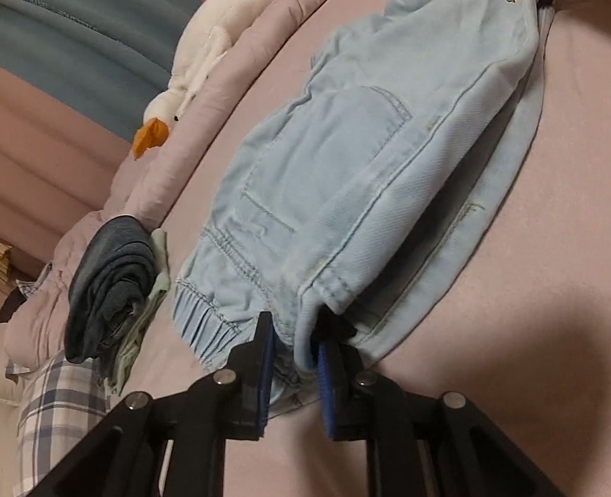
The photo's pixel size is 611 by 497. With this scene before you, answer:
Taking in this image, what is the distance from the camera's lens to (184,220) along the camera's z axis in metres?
0.34

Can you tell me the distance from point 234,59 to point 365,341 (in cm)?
48.1

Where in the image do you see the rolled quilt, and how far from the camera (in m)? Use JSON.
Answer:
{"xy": [220, 83], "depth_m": 0.400}

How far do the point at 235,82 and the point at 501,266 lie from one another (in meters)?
0.46

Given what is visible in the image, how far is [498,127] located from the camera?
82mm

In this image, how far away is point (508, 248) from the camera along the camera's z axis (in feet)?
0.23

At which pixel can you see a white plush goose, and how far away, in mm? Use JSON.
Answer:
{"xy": [201, 50], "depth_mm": 559}

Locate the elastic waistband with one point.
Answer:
[201,319]

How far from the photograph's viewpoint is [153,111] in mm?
580

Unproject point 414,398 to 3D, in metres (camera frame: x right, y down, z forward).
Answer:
(0.030, 0.040, 0.067)

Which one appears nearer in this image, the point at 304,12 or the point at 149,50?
the point at 304,12

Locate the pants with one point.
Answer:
(371,168)

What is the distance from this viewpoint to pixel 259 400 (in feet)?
0.23

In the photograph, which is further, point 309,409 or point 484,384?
point 309,409

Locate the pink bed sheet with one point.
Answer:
(578, 177)

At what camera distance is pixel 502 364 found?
62 mm

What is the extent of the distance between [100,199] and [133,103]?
0.41 meters

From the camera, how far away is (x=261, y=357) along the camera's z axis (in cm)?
8.4

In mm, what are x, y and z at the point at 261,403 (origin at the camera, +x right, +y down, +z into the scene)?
(-11, 41, 68)

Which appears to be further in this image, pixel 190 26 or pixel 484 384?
pixel 190 26

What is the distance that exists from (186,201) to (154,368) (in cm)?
23.7

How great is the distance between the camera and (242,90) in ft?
1.35
